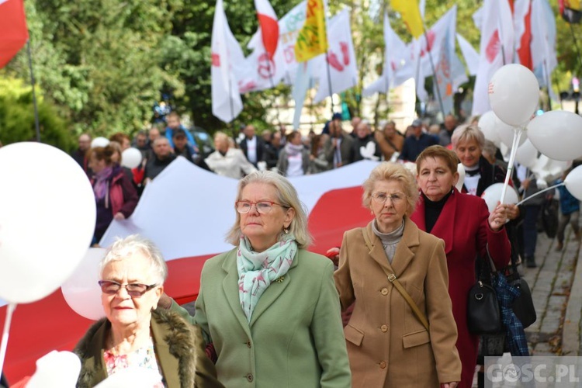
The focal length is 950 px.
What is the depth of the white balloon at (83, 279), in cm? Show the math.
Opposite edges: (90, 247), (88, 319)
True size ≈ 24.4 cm
Size in pixels = √((90 − 88)² + (319 − 247)²) = 72 px
Distance from the camera = focal length × true size / size in pixels = 950 × 24.4 / 72 = 321.9 cm
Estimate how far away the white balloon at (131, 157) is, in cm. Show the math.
Opposite edges: (131, 147), (131, 169)
True size ≈ 30.9 cm
Size in pixels = 169 − 147 = 22 px
Distance from the camera = focal length × true size / size in pixels = 950 × 30.9 / 22 = 1334.3 cm
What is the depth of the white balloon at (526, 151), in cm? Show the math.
Opposite edges: (534, 146), (518, 163)
True size ≈ 22.4 cm
Size in pixels = √((534 − 518)² + (163 − 146)²) = 23 px
Distance from the camera = focal length × true size / size in pixels = 950 × 22.4 / 23 = 925.2 cm
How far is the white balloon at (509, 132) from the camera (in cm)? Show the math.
Opposite edges: (496, 125), (526, 138)
True size ≈ 27.6 cm
Size in pixels = √((526 − 496)² + (138 − 125)²) = 33 px
Distance from the camera = focal length × true size / size in pixels = 950 × 27.6 / 33 = 794.5 cm
